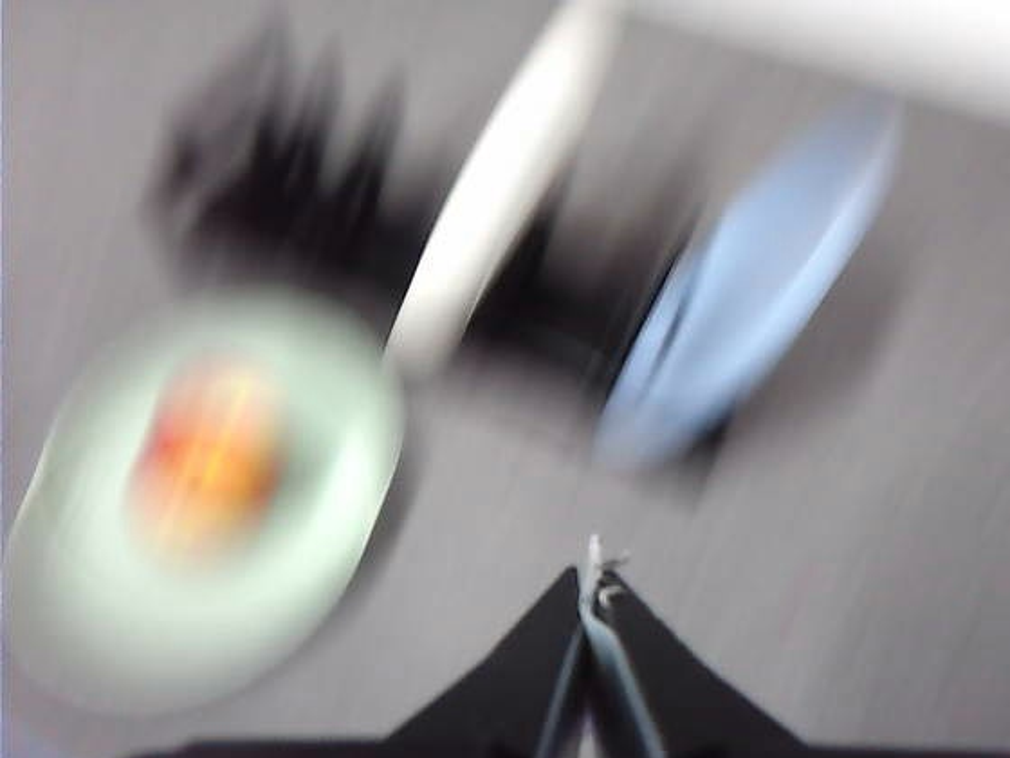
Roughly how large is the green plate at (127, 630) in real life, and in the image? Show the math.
Real size ≈ 27.8 cm
Opposite edges: (121, 712), (284, 293)
Size in the image = √((284 - 121)² + (712 - 293)²) = 450 px
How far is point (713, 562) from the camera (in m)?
0.479
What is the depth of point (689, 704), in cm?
8.7
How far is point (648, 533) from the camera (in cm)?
48.6
